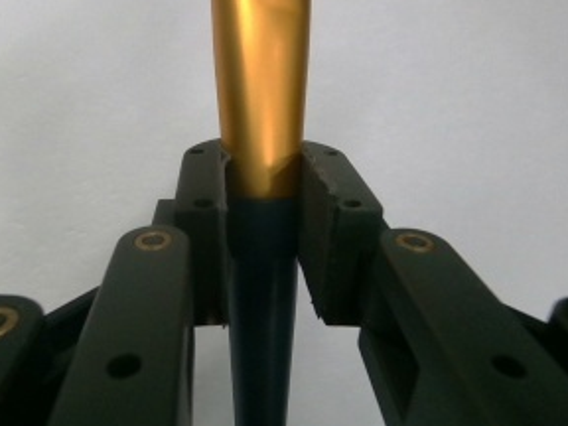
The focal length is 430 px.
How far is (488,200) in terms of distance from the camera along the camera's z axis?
8.14 inches

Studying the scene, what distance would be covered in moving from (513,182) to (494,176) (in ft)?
0.033

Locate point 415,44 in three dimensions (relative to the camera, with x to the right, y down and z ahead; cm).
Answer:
(6.4, -8.4, 22.2)

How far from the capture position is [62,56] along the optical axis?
0.578 ft

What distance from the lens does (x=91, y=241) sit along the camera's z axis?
0.520 ft

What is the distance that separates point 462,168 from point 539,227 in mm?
44

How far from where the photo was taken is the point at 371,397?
169mm

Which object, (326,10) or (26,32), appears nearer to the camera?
(26,32)

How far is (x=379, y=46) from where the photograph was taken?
217 mm

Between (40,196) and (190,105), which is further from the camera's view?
(190,105)

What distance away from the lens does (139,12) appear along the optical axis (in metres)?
0.191

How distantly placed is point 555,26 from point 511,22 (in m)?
0.026

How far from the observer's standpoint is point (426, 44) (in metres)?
0.224

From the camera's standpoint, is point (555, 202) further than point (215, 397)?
Yes

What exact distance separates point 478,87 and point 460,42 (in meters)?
0.026

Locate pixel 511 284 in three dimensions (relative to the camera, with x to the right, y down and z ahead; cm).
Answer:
(9.8, 3.2, 19.7)

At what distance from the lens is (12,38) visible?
173 mm
